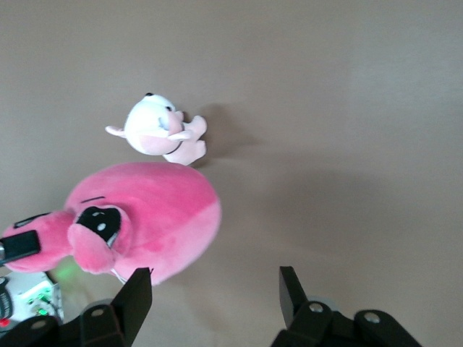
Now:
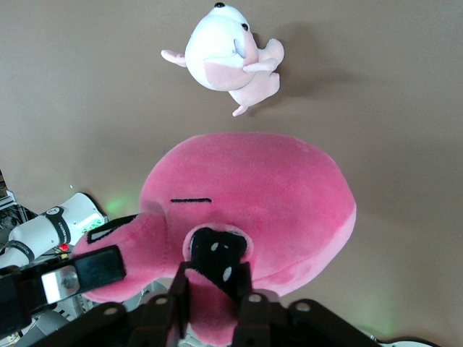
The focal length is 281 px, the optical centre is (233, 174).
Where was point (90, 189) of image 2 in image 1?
hidden
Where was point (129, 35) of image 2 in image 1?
[84, 114]
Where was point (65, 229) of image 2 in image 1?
[8, 301]
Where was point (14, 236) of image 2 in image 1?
out of view
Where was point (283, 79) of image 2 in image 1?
[209, 145]
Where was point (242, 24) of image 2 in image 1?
[167, 107]
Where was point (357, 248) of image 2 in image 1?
hidden
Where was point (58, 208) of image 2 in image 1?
[3, 278]
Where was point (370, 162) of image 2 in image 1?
[281, 205]
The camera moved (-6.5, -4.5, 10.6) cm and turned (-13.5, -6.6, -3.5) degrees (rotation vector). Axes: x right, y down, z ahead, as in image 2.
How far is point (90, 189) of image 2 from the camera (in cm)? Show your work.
In image 1: hidden, so can't triangulate
Depth by eye ≈ 97.5 cm
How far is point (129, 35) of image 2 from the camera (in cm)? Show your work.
In image 1: (84, 114)
Lens distortion: small
With the camera's turn undone = (84, 114) rotated by (13.5, 6.6, 3.5) degrees = (119, 36)
Parallax in x = 119 - 129 = -10 px
Pixels from centre = 119 - 233 = -114 px
Depth = (focal length × move right - pixels from centre × move ahead) / parallax = (281 × (-6.5) - (-114) × 10.6) / (-10) = (-1826.5 - (-1208.4)) / (-10) = -618.1 / (-10) = 61.8 cm
